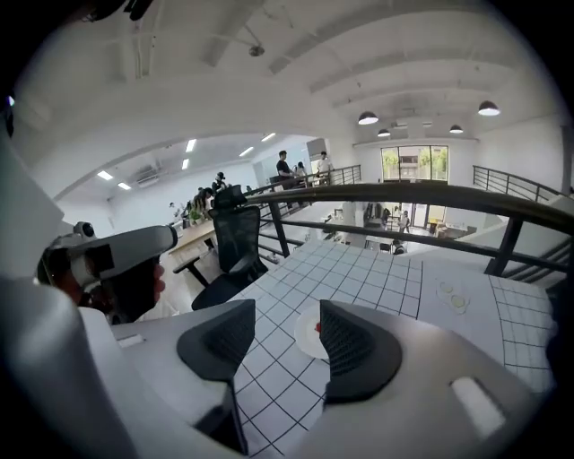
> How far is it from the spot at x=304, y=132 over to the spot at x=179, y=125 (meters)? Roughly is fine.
approx. 2.90 m
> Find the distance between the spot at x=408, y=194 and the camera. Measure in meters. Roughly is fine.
approx. 0.41 m
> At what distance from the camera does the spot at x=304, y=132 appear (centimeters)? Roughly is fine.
approx. 311 cm
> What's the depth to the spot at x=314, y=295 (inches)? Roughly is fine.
approx. 16 in
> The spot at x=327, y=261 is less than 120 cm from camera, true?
yes
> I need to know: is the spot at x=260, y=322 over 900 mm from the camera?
no
